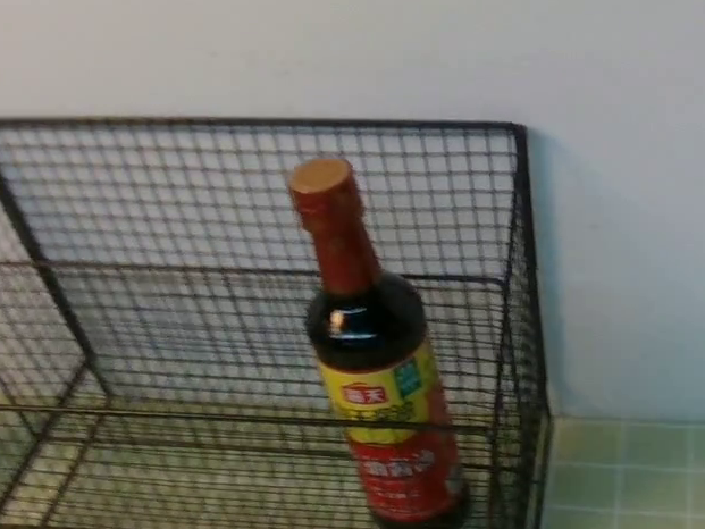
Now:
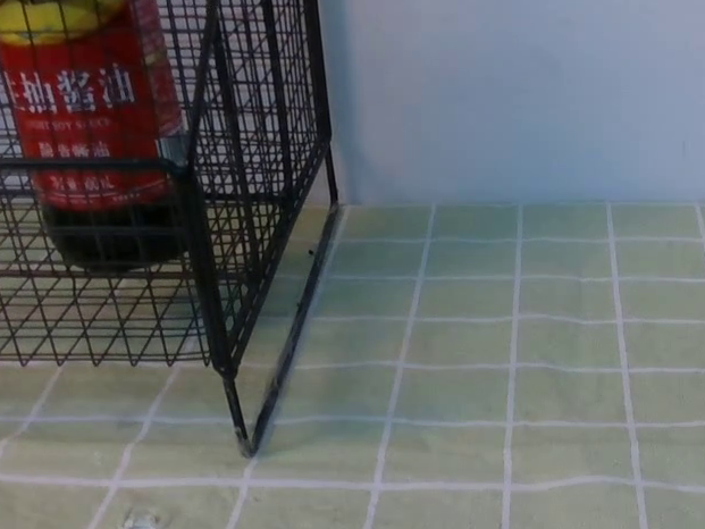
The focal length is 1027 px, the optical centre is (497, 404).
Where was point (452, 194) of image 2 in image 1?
[640, 415]
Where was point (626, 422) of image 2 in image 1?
out of view
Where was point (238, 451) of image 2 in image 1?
out of view
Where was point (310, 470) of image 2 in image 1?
out of view
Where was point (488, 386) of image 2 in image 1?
out of view
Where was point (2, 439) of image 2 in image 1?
out of view
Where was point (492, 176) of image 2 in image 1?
[672, 406]
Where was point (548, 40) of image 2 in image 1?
out of view
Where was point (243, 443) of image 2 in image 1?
out of view
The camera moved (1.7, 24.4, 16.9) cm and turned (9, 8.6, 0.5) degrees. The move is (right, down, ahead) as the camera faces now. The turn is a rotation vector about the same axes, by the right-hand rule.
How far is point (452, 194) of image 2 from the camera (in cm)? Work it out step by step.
Same point in image 1: (640, 415)
Lens distortion: small
Corrected for the turn = (640, 415) rotated by (-9, -8.6, -0.5) degrees = (486, 577)
Parallax in y = 577 - 194 = 383 px
Pixels from centre = 577 - 404 = 173 px
Depth = (focal length * move down - pixels from centre * move ahead) / parallax = (1027 * 24.4 - 173 * 16.9) / 383 = (25058.8 - 2923.7) / 383 = 22135.1 / 383 = 57.8 cm
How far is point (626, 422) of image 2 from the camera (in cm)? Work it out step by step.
Same point in image 1: out of view, so can't triangulate
Depth: about 40.7 cm
